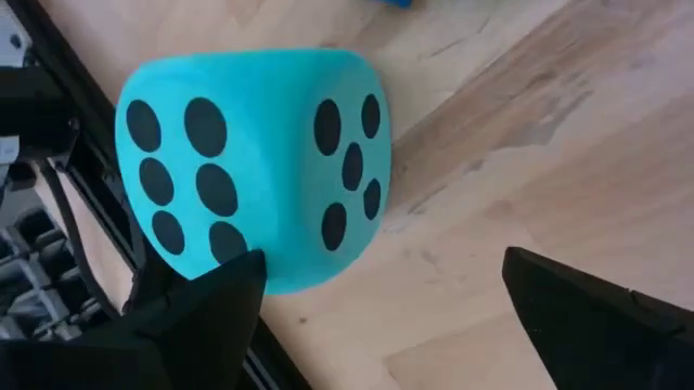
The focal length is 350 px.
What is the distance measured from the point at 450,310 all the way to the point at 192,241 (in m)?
0.132

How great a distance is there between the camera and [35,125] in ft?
0.730

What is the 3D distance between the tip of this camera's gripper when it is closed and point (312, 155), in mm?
40

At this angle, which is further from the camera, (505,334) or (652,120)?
(505,334)

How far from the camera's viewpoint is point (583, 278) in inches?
3.17

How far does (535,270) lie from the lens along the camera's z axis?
9.0cm

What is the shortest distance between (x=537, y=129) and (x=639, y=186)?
0.041 m

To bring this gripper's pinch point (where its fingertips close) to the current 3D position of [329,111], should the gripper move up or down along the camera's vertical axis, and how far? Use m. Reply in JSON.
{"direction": "up", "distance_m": 0.049}

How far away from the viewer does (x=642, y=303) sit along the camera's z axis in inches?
2.65

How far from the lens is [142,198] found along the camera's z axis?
0.133 m

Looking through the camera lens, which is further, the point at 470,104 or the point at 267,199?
the point at 470,104

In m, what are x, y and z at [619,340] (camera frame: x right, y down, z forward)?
(0.051, 0.027, 0.066)

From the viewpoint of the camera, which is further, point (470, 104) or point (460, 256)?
point (460, 256)

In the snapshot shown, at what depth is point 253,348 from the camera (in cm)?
25.9

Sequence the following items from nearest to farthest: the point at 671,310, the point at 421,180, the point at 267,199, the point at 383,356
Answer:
1. the point at 671,310
2. the point at 267,199
3. the point at 421,180
4. the point at 383,356

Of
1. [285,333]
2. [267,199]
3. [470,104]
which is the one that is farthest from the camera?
[285,333]

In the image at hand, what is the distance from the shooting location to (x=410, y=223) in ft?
0.594

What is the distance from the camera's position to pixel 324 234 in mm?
126

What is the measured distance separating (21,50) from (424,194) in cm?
24.8

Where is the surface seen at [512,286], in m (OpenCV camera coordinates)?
(0.047, 0.025, 0.102)

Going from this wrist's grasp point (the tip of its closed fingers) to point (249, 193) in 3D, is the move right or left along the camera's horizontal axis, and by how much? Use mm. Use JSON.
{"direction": "left", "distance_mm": 41}

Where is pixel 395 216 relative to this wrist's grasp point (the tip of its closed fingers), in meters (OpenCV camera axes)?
(0.014, -0.010, 0.074)

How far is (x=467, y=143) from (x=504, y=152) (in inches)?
0.61

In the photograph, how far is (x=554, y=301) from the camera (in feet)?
0.272

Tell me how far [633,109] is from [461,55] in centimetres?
6.4

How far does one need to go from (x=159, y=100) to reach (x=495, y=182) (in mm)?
133

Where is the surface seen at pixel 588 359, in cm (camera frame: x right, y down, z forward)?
(5.0, 3.4, 7.3)
